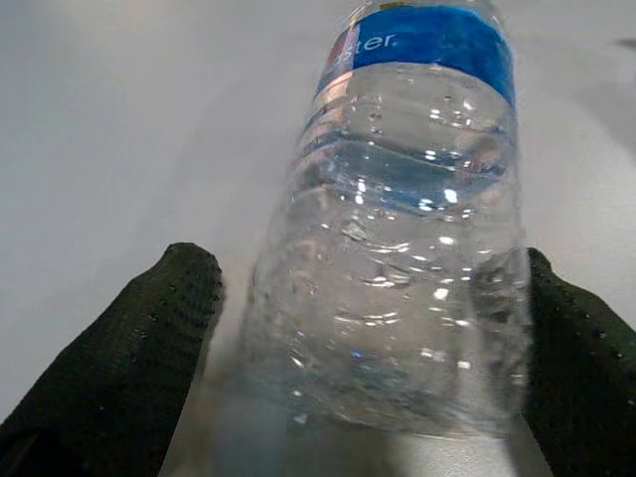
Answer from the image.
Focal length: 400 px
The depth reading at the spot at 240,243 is 5 inches.
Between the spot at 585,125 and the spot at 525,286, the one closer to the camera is the spot at 525,286.
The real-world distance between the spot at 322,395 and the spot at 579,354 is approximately 2 inches.
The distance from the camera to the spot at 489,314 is 3 inches.
